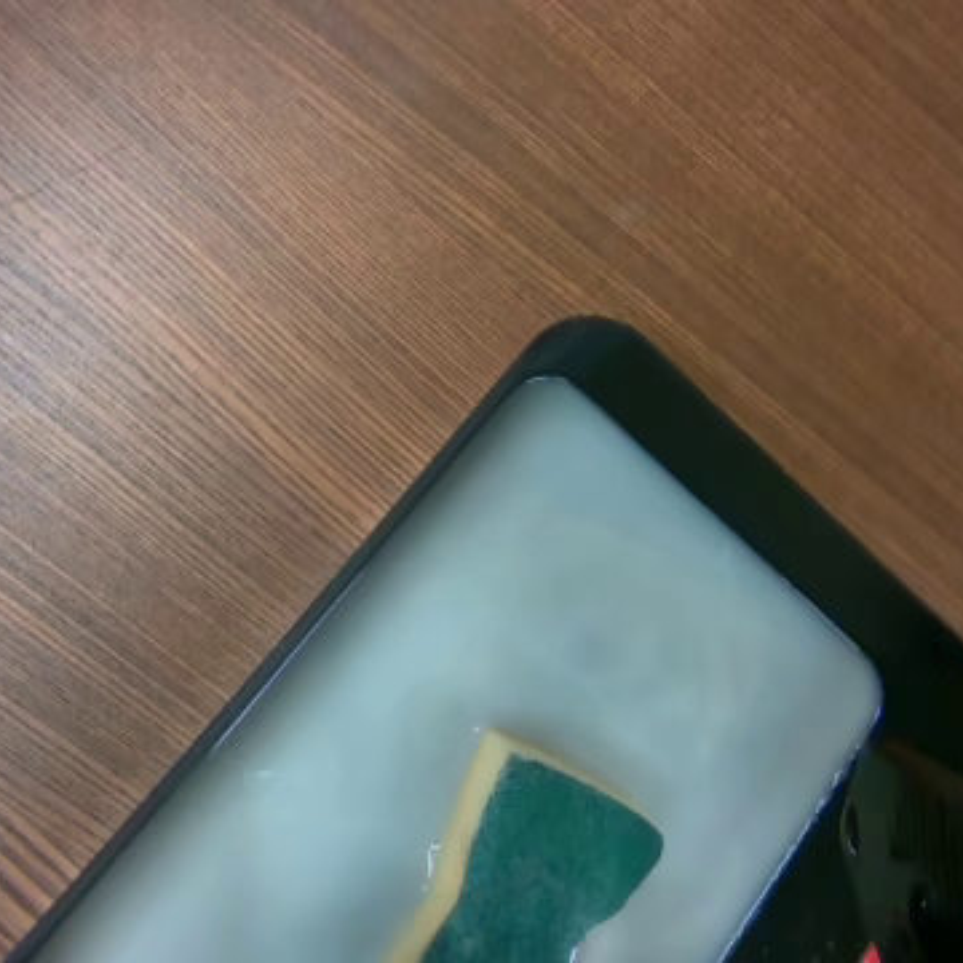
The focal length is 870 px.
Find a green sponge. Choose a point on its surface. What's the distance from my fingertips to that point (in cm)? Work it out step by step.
Where the fingertips would meet: pixel (407, 791), depth ≈ 9.5 cm
Green sponge: pixel (549, 851), depth ≈ 24.0 cm
Forward = object depth - fingertip depth = 24.0 - 9.5 = 14.5 cm
Right of the fingertips ≈ 3.8 cm
Down from the fingertips ≈ 6.8 cm
Total distance = sqrt(forward^2 + right^2 + down^2) = sqrt(14.5^2 + 3.8^2 + 6.8^2) = 16.5 cm
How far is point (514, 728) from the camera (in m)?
0.273
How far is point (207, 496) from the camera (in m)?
0.266
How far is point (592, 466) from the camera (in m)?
0.289
